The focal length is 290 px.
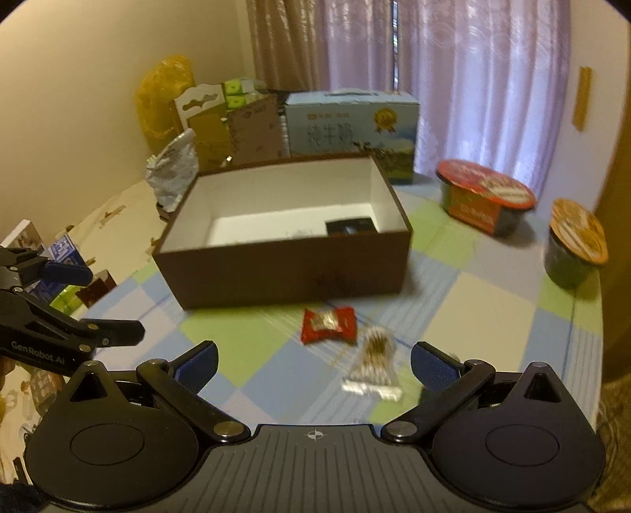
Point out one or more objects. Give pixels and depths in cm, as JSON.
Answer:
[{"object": "swab packet", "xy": [373, 365], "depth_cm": 32.5}]

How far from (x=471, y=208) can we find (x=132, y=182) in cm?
179.6

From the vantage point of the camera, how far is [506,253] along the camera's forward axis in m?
0.464

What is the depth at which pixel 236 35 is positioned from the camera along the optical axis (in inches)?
59.25

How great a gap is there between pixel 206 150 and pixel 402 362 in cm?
127.9

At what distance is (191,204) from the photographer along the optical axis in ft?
1.617

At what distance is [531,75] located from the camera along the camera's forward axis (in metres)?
0.783

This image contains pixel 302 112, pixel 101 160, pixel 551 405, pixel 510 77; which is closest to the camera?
pixel 551 405

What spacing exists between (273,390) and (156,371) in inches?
10.93

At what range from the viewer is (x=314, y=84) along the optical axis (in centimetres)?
145.8

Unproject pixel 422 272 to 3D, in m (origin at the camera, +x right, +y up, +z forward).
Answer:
(0.173, 0.001, 0.451)

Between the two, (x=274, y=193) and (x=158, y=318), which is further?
(x=274, y=193)

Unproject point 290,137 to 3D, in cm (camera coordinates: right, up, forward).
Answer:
(-5.1, 28.2, 56.9)

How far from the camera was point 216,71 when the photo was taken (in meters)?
1.559

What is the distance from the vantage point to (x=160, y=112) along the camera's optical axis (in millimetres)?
1257

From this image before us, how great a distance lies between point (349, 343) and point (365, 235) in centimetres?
14.0

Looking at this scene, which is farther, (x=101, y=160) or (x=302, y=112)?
(x=101, y=160)

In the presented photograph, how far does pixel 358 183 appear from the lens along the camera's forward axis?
1.829 feet
